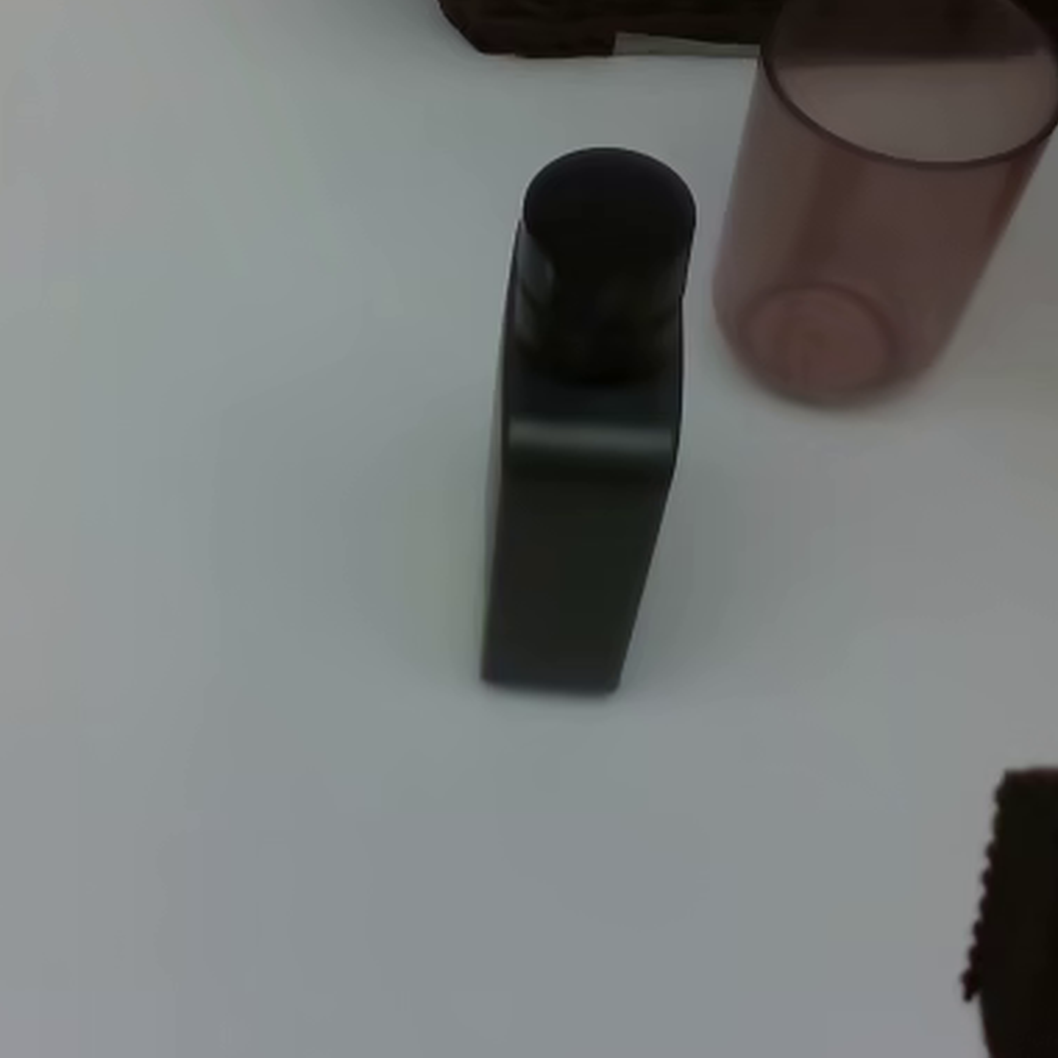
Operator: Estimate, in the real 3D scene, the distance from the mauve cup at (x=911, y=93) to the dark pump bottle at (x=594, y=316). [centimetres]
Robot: 14.4
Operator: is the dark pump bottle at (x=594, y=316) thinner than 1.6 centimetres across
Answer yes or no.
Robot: No
